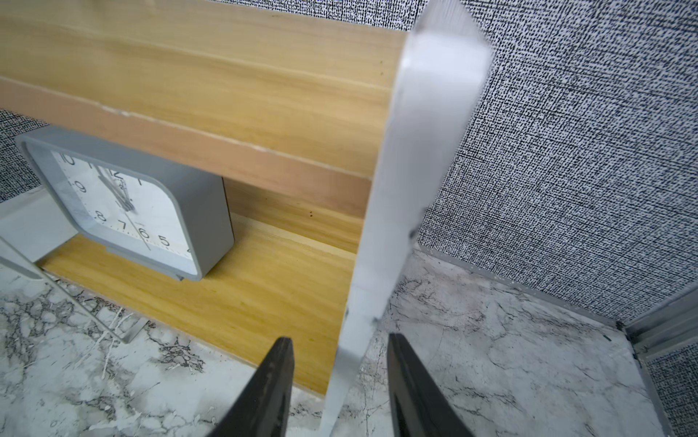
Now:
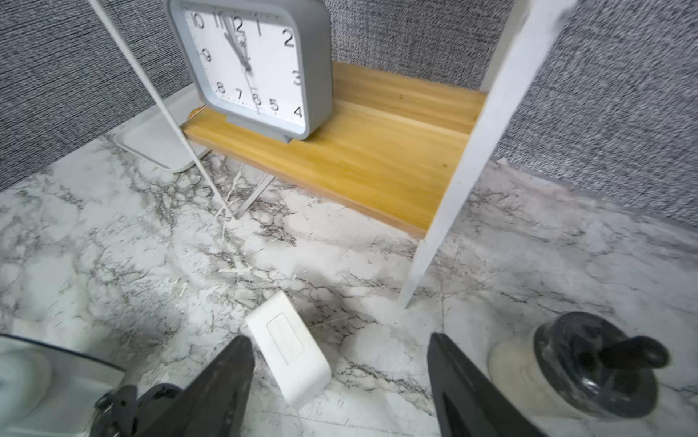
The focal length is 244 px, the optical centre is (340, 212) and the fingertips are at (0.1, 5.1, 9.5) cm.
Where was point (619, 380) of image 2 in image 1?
out of view
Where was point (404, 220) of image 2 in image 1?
[304, 383]
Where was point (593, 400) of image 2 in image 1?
out of view
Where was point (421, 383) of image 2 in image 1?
out of view
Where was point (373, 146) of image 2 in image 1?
[278, 279]
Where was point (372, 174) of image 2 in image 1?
[274, 319]
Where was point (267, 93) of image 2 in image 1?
[154, 230]
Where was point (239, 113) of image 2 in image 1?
[121, 246]
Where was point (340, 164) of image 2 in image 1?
[239, 306]
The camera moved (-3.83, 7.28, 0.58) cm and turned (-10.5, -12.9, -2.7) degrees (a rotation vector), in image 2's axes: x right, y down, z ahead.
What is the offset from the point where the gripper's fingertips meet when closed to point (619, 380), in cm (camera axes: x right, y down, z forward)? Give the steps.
Match in image 1: out of view, so can't triangulate
Depth by eye ≈ 16.4 cm
Right of the camera ≈ 18.7 cm
Down from the camera ≈ 10.5 cm
From the fingertips = (right, down, depth) - fingertips = (18.7, 10.5, 16.4) - (0.1, 5.1, 9.5) = (18.6, 5.4, 6.9) cm
Is that point where the fingertips would close? no
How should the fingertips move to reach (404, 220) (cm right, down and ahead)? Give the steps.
Match in image 1: (304, 383)
Lens distortion: small, but non-square pixels can throw off triangulation
Depth by eye ≈ 18.8 cm
Right of the camera = (x - centre x) × depth / focal length = (404 - 340) × 18.8 / 244 = 4.9 cm
Down from the camera = (y - centre y) × depth / focal length = (220 - 212) × 18.8 / 244 = 0.6 cm
From the fingertips = (right, down, depth) - fingertips = (4.9, 0.6, 18.8) - (0.1, 5.1, 9.5) = (4.8, -4.5, 9.3) cm
Is that point where the fingertips would close? no
